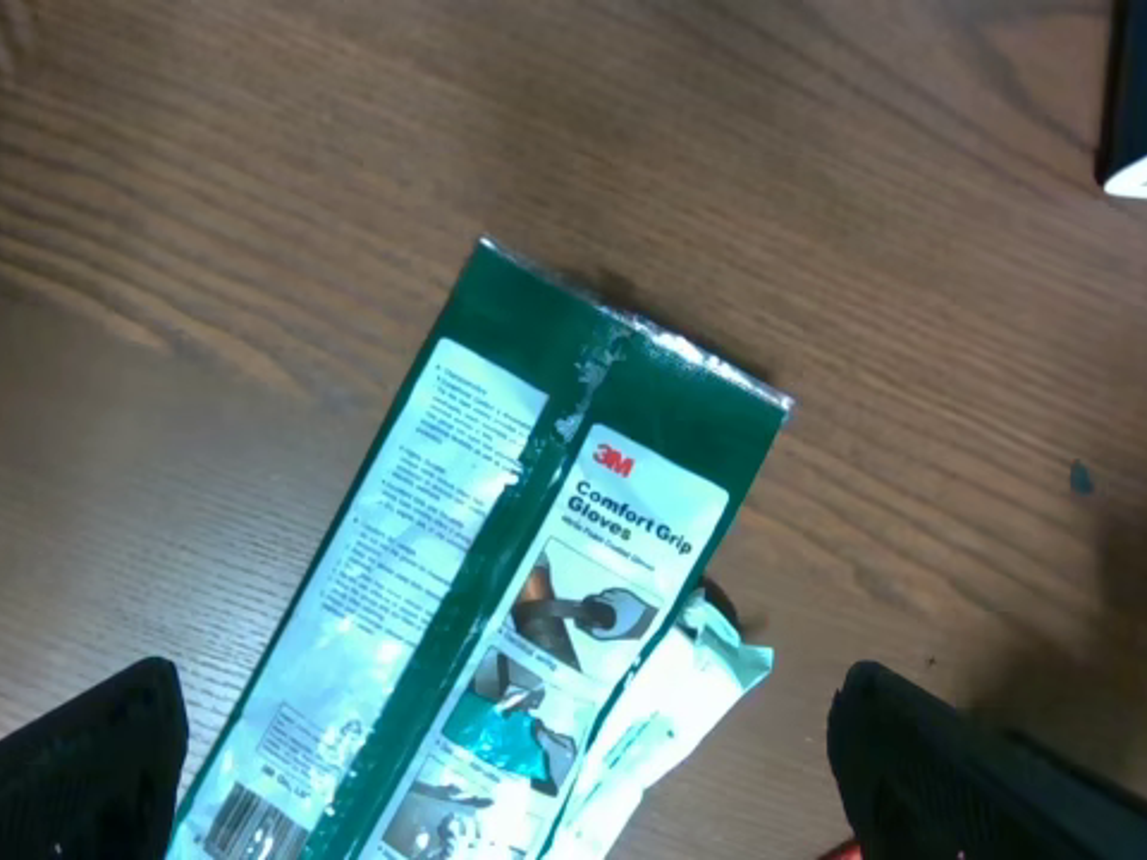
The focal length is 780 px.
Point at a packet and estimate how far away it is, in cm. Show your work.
Position in the image: (574, 440)
Opposite edges: (323, 544), (615, 697)
Size in pixels = √((615 - 323)² + (697 - 544)²) = 330 px
Real size ≈ 12.9 cm
Depth = focal length × real size / size in pixels = 780 × 12.9 / 330 = 30.5 cm
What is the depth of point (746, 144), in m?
0.323
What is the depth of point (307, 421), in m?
0.315
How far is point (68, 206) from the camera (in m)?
0.305
